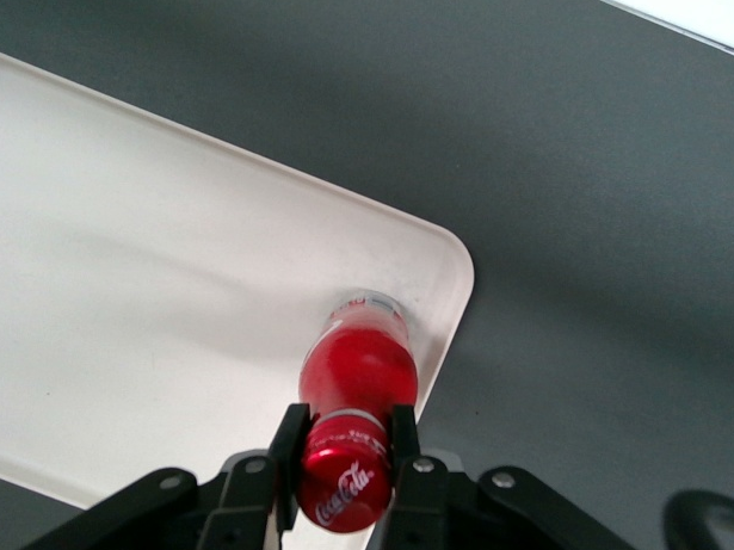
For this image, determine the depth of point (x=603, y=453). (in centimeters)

It's roughly 31.7 centimeters from the lens.

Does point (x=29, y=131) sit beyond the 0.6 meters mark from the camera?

no

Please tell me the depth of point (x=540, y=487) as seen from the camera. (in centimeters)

It's about 9.9 centimeters away.

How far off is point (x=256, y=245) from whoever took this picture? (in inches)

12.0 inches, roughly.

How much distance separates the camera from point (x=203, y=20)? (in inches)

Close to 11.6 inches.

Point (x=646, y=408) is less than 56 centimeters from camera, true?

yes

